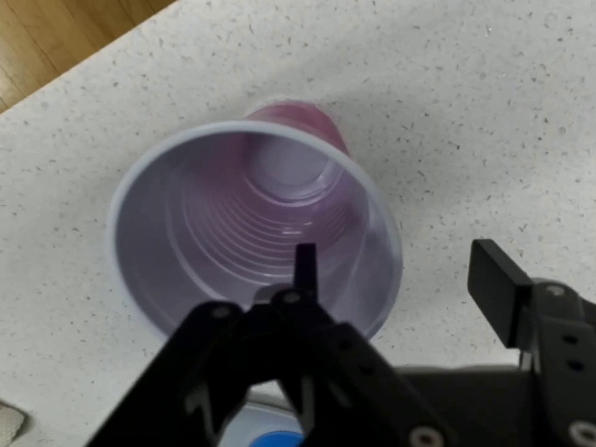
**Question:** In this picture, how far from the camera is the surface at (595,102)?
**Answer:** 22.2 centimetres

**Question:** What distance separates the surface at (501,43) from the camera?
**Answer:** 21.4 centimetres

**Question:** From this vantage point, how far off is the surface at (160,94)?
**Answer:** 24.0 centimetres

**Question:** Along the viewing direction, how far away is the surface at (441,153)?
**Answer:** 24.0 centimetres

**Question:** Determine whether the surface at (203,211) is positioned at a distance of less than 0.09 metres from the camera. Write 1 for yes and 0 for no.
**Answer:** 0

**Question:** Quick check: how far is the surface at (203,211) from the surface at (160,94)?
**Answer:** 7.9 centimetres

